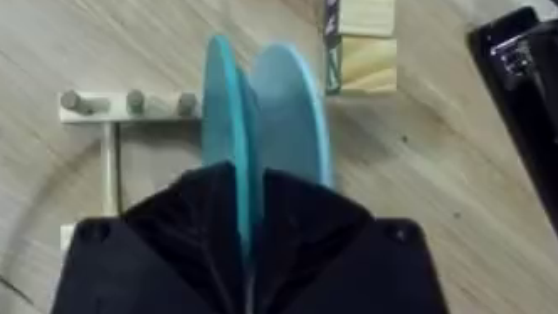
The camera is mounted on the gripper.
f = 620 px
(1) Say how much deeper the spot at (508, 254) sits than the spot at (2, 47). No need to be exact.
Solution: 55 mm
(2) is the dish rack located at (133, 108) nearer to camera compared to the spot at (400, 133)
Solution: yes
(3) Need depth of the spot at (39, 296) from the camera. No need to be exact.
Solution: 316 mm
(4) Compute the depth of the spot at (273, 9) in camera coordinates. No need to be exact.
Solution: 341 mm
